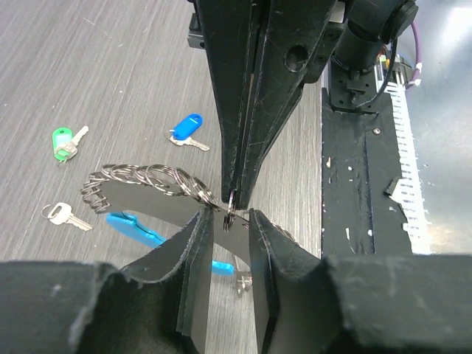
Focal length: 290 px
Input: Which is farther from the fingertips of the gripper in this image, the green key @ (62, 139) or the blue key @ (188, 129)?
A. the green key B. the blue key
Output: A.
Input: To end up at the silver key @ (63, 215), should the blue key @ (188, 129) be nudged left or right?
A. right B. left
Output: B.
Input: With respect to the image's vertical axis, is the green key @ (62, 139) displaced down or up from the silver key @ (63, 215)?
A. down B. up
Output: B.
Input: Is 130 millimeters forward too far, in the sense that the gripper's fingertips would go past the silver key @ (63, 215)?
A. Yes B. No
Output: A.
